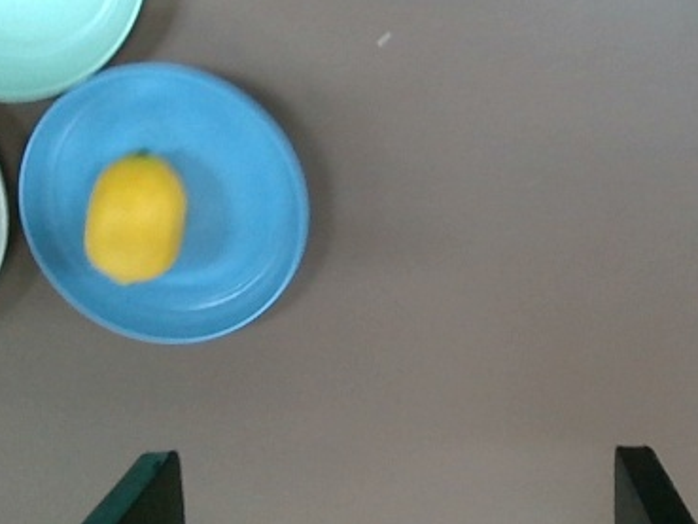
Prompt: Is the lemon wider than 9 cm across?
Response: nope

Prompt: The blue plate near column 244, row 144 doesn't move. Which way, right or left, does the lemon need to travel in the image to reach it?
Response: right

